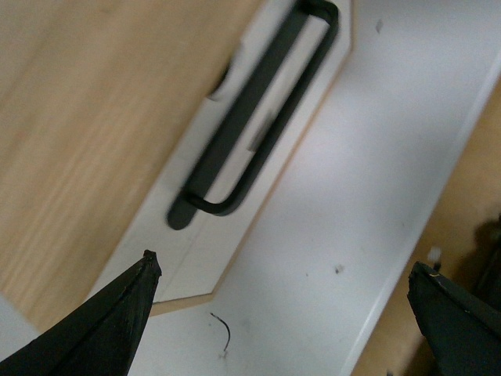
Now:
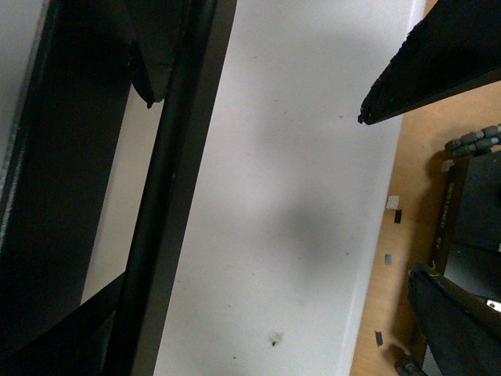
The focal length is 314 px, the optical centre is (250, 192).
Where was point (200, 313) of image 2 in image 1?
[291, 240]
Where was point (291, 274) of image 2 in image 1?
[361, 230]
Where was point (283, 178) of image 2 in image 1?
[372, 168]
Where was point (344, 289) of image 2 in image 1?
[394, 249]
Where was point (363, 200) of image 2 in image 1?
[423, 195]
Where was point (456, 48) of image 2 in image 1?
moved
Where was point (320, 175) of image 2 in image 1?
[397, 173]
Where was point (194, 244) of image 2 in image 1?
[300, 195]
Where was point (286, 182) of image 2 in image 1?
[372, 171]
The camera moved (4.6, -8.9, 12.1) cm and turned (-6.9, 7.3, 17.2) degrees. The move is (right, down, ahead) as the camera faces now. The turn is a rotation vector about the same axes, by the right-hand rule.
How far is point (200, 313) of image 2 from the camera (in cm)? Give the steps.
In image 1: (291, 240)
Lens distortion: small
With the camera's turn undone = (291, 240) rotated by (6.9, -7.3, -17.2) degrees = (258, 194)
Parallax in y = 194 - 313 = -119 px
Pixels from centre = 194 - 192 = 2 px
Depth = (focal length * move down - pixels from centre * move ahead) / parallax = (314 * (-8.9) - 2 * 12.1) / (-119) = (-2794.6 - 24.2) / (-119) = -2818.8 / (-119) = 23.7 cm
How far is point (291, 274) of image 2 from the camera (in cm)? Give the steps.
In image 1: (361, 230)
Lens distortion: small
With the camera's turn undone = (361, 230) rotated by (6.9, -7.3, -17.2) degrees = (319, 164)
Parallax in y = 164 - 274 = -110 px
Pixels from centre = 164 - 192 = -28 px
Depth = (focal length * move down - pixels from centre * move ahead) / parallax = (314 * (-8.9) - (-28) * 12.1) / (-110) = (-2794.6 - (-338.8)) / (-110) = -2455.8 / (-110) = 22.3 cm
